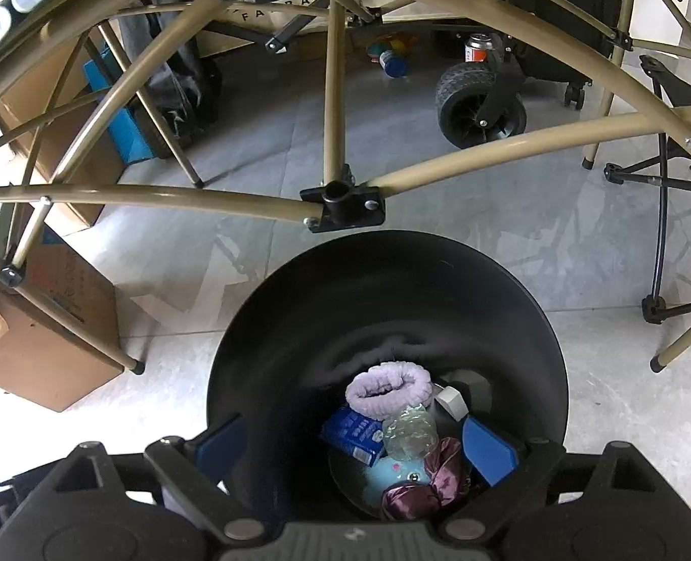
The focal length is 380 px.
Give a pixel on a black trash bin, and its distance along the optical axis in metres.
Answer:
[385, 294], 0.311 metres

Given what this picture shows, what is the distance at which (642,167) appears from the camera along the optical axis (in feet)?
1.829

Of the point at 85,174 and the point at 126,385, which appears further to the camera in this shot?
the point at 85,174

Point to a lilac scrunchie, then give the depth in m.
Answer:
(388, 388), 0.425 m

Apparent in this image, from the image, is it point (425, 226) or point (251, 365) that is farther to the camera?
point (425, 226)

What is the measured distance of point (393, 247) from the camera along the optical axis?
0.871 feet

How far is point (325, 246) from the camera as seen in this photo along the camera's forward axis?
0.260 m

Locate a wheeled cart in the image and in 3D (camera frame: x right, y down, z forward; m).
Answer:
(480, 104), at (0.242, -0.331, 0.608)

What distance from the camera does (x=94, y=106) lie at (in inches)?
29.40

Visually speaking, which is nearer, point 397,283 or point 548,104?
point 397,283

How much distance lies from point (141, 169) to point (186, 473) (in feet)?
3.471

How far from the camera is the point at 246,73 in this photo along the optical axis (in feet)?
3.618

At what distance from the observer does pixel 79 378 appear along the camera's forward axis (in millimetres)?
518

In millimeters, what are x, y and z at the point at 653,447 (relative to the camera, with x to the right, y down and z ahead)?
(430, 214, 351)

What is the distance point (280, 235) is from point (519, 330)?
496 mm

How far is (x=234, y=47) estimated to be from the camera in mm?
607

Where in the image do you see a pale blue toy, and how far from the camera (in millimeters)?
[396,473], 376 millimeters

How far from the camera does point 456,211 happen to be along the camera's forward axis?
24.24 inches

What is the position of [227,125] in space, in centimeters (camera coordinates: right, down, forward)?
(-31.5, -42.4, 91.8)

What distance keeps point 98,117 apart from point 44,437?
0.711 metres

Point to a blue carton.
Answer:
[353,433]

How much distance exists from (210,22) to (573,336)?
2.648 ft

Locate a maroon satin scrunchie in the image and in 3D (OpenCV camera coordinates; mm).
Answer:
(428,490), at (86, 215, 338)
